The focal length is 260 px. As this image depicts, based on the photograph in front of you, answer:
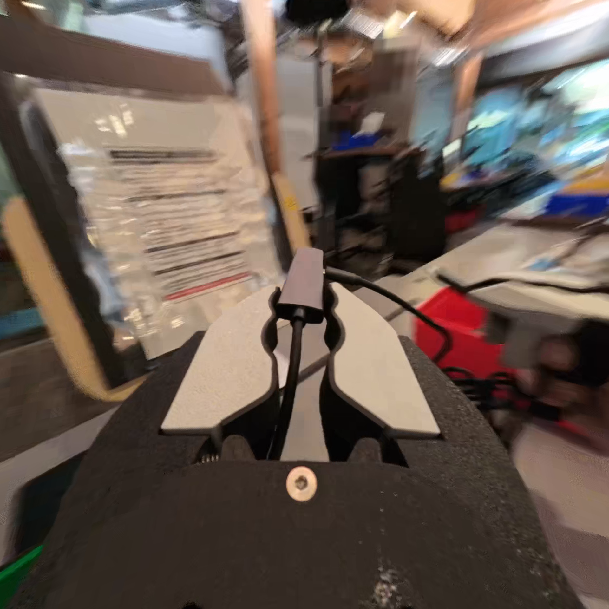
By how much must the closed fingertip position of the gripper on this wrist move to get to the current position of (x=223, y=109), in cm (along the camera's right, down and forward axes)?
(-10.6, -24.9, 19.5)

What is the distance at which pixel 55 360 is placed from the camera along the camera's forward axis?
1.826 meters

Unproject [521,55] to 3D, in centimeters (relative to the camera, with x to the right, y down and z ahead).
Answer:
(370.1, -425.9, 436.2)

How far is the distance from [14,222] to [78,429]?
329 mm

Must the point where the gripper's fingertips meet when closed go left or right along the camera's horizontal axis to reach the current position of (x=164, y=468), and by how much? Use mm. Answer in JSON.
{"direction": "left", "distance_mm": 29}

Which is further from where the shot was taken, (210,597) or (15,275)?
(15,275)

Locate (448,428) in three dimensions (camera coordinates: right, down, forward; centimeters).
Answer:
(3.6, 3.1, 6.3)

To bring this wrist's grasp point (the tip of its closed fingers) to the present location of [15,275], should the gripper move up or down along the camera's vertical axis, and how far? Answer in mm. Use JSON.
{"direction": "up", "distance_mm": 406}

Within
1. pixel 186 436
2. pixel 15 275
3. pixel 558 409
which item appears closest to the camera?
pixel 186 436

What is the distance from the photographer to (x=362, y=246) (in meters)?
3.305

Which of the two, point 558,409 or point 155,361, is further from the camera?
point 155,361

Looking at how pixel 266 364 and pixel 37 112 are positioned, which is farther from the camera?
pixel 37 112

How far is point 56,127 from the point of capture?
249 millimetres

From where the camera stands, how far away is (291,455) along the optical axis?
0.345 meters

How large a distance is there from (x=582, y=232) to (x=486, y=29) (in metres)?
5.418

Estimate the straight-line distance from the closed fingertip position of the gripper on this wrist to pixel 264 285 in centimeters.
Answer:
24.6

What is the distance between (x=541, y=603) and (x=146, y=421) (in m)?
0.080

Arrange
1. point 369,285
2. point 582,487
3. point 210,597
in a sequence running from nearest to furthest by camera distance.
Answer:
point 210,597 → point 369,285 → point 582,487

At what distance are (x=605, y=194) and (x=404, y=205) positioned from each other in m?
0.977

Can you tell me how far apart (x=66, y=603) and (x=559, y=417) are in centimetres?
29.8

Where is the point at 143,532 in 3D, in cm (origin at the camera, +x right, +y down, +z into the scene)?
(-2.7, 3.8, 4.3)

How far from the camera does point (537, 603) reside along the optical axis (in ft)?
0.121

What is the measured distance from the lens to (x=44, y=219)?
246 mm

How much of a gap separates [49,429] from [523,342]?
6.291 ft

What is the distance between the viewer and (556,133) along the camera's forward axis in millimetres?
4401

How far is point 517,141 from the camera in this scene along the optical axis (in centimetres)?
475.8

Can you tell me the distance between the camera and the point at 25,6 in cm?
255.9
